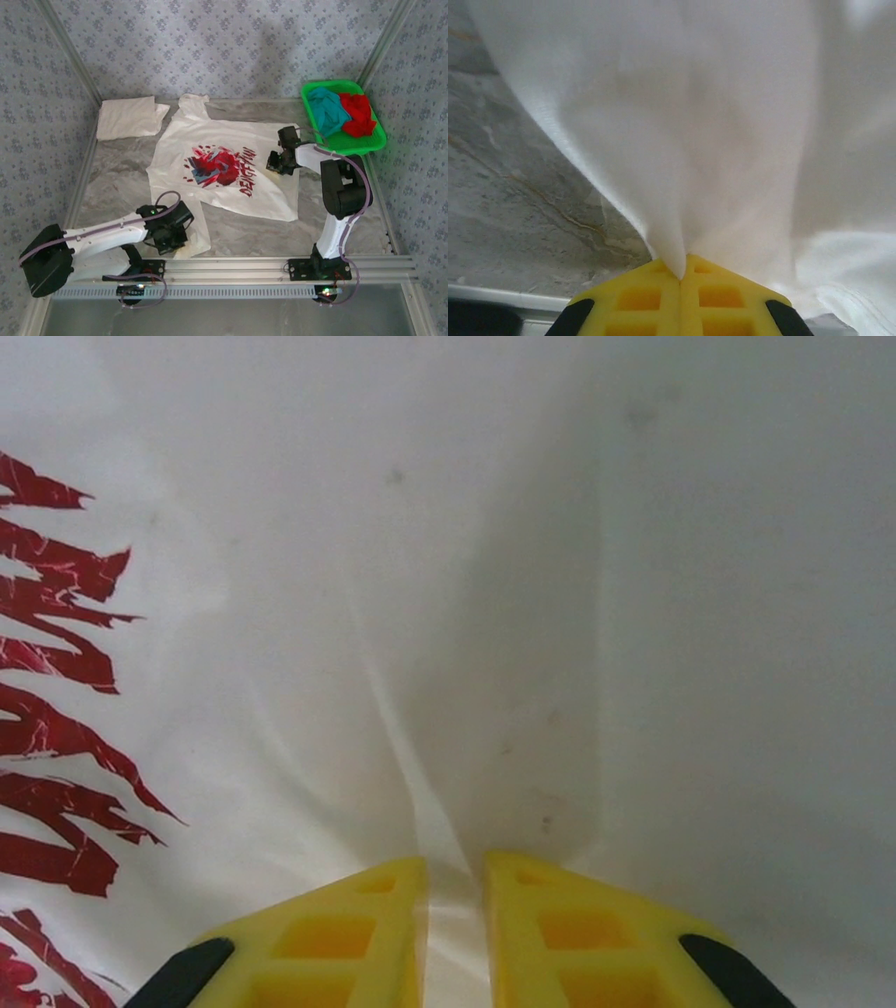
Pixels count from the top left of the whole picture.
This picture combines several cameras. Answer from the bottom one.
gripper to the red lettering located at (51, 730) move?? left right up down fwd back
9.3 centimeters to the left, 0.6 centimeters up, 3.9 centimeters forward
